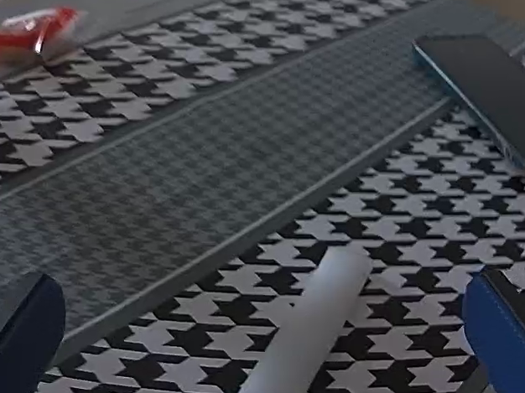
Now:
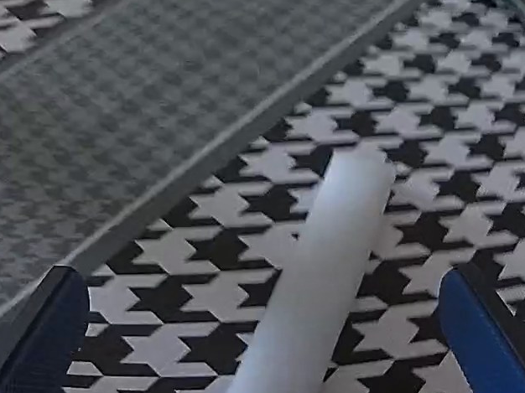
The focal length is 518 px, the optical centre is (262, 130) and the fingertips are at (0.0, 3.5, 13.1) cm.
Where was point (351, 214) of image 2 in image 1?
[335, 293]
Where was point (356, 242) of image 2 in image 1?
[336, 313]
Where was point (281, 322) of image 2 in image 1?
[274, 362]
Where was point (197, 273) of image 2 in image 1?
[218, 324]
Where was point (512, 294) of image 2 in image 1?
[454, 361]
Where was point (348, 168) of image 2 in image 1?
[337, 259]
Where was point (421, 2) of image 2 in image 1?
[416, 133]
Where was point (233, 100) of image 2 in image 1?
[257, 203]
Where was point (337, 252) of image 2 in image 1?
[321, 319]
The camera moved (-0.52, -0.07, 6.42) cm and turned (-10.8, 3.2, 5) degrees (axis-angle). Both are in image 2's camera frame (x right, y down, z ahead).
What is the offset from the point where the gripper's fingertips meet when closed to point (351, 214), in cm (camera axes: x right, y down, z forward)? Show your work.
Match in image 1: (335, 293)
Lens distortion: small
Corrected for the turn = (335, 293) rotated by (10.8, -3.2, -5) degrees = (313, 185)
Shift in x = 313 - 351 = -38 px
Pixels from centre = 313 - 262 = 51 px
Depth = (focal length * move right - pixels from centre * move ahead) / shift = (518 * (-0.52) - 51 * 6.42) / (-38) = (-269.36 - 327.42) / (-38) = -596.78 / (-38) = 15.7 cm
Right of the camera = (x - centre x) * depth / focal length = (351 - 262) * 15.7 / 518 = 2.7 cm
Down from the camera = (y - centre y) * depth / focal length = (214 - 130) * 15.7 / 518 = 2.5 cm
Offset = (right, down, depth) - fingertips = (2.7, 2.5, 15.7) - (0.0, 3.5, 13.1) = (2.7, -1.0, 2.6) cm
Between the fingers? no
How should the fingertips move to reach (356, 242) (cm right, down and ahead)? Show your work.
Match in image 1: (336, 313)
Lens distortion: small
Corrected for the turn = (336, 313) rotated by (10.8, -3.2, -5) degrees = (315, 203)
Shift in x = 315 - 356 = -41 px
Pixels from centre = 315 - 262 = 53 px
Depth = (focal length * move right - pixels from centre * move ahead) / shift = (518 * (-0.52) - 53 * 6.42) / (-41) = (-269.36 - 340.26) / (-41) = -609.62 / (-41) = 14.9 cm
Right of the camera = (x - centre x) * depth / focal length = (356 - 262) * 14.9 / 518 = 2.7 cm
Down from the camera = (y - centre y) * depth / focal length = (242 - 130) * 14.9 / 518 = 3.2 cm
Offset = (right, down, depth) - fingertips = (2.7, 3.2, 14.9) - (0.0, 3.5, 13.1) = (2.7, -0.3, 1.8) cm
Between the fingers? no
